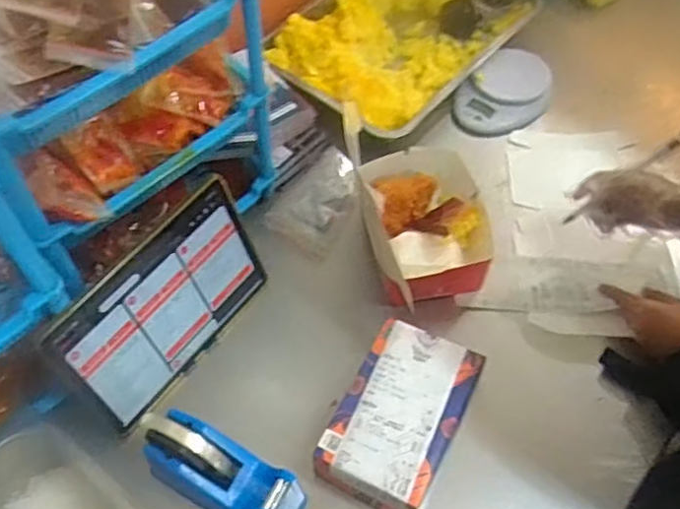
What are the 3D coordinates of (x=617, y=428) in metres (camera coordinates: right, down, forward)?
(0.291, 0.185, 0.694)

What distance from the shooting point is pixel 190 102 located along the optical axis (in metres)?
0.69

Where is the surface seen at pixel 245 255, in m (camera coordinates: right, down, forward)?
(-0.110, 0.002, 0.747)

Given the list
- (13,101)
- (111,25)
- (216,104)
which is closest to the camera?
(13,101)

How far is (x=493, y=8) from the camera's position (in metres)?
1.06

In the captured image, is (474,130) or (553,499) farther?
(474,130)

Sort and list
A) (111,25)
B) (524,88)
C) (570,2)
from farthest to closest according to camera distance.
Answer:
(570,2)
(524,88)
(111,25)

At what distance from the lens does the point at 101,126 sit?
0.68 meters

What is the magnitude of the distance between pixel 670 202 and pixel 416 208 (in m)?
0.28

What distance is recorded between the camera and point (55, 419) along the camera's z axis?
611 mm

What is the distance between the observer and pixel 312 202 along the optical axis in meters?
0.86

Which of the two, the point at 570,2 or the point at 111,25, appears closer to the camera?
the point at 111,25

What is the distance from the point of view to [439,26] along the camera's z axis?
1.06 metres

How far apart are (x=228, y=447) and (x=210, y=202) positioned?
0.834ft

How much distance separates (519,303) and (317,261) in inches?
9.61

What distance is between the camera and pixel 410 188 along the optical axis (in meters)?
0.81

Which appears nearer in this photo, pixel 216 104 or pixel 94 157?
pixel 94 157

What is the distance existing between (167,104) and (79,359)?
282 mm

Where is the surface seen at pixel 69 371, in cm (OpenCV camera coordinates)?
(-26.2, 11.3, 60.1)

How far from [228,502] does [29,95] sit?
1.300 ft

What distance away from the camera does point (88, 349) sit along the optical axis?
610 mm

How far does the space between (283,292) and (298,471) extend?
8.34 inches

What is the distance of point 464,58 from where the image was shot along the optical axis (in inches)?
39.18
